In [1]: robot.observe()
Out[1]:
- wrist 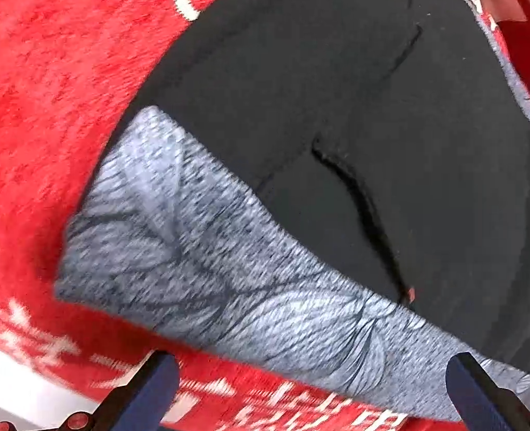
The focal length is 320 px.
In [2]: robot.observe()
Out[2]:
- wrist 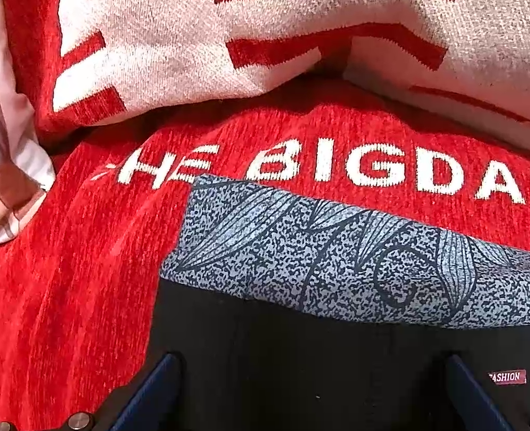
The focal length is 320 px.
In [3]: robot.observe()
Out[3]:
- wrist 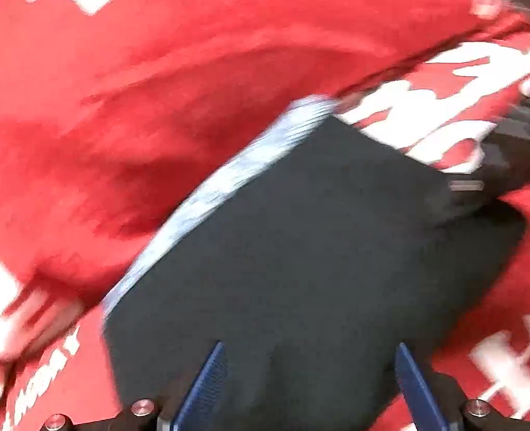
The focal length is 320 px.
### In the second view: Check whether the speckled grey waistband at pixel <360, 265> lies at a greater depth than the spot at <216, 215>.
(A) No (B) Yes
A

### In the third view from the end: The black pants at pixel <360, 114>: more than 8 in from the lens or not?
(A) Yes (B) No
B

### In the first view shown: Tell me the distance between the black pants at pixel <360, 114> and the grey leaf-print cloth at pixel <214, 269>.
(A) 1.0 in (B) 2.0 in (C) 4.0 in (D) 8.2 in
C

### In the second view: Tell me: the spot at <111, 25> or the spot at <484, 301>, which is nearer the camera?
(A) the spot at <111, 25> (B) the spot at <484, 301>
B

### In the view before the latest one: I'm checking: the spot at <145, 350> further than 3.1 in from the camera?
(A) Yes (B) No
A

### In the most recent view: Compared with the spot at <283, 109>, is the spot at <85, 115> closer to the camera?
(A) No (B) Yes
B

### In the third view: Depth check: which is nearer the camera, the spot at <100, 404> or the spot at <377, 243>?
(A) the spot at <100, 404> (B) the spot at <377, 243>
B

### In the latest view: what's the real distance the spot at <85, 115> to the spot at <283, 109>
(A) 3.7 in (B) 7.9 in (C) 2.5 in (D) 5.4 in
B

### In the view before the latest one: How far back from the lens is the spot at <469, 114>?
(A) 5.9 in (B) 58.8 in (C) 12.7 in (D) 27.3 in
A

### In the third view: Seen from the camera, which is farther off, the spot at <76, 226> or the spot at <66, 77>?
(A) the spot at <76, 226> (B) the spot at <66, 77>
A

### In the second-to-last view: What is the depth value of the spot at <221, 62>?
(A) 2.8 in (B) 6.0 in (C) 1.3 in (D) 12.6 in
B

